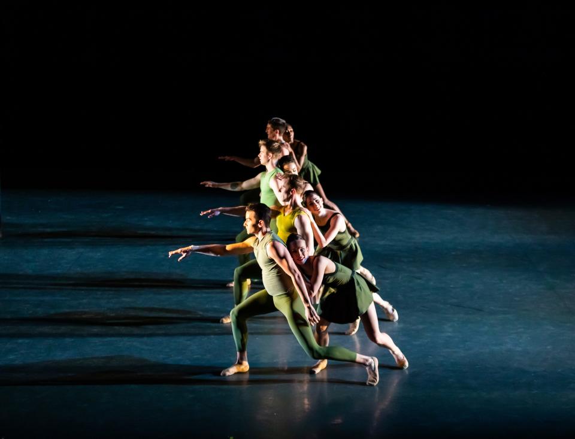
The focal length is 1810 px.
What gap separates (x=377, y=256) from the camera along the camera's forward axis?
19.7m

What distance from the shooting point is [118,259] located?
19359 mm

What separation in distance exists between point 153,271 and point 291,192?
5457mm

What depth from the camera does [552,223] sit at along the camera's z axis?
2353 cm

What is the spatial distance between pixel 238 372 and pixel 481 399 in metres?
1.82

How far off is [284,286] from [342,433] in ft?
5.45

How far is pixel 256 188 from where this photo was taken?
17266 mm

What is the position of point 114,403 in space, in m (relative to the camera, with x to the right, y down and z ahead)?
(-1.09, 1.16, 11.43)

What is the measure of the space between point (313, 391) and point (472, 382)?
1.14 metres

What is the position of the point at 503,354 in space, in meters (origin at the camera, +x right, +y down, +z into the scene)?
(1.60, 1.00, 13.45)

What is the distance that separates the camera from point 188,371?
12648mm

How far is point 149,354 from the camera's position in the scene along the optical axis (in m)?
13.4

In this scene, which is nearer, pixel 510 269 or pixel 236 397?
pixel 236 397

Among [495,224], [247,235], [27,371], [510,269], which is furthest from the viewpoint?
[495,224]

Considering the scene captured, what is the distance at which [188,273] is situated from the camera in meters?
18.2

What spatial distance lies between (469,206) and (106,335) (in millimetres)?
12368

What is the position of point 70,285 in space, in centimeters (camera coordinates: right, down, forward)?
(-207, 63, 1730)

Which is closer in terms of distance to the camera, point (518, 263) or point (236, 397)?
point (236, 397)

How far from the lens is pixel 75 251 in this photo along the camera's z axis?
65.7ft

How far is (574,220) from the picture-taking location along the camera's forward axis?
24109 millimetres

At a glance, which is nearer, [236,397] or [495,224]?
[236,397]

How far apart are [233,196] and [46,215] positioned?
4497 millimetres

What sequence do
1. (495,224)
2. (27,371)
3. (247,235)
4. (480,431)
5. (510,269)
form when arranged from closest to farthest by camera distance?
(480,431) → (27,371) → (247,235) → (510,269) → (495,224)
